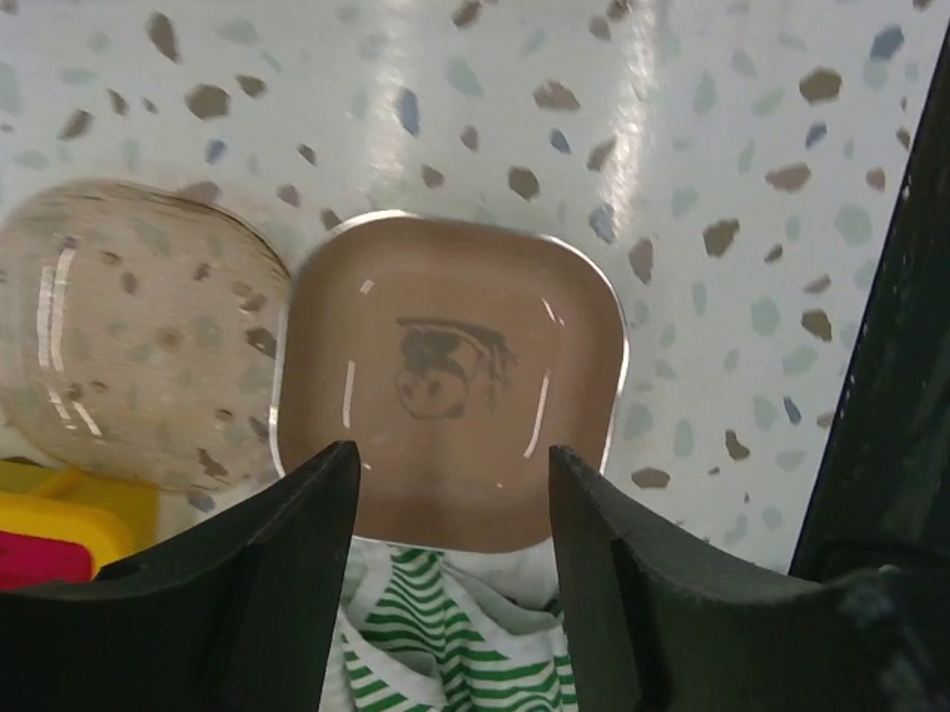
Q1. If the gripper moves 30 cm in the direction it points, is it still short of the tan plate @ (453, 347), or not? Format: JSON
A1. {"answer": false}

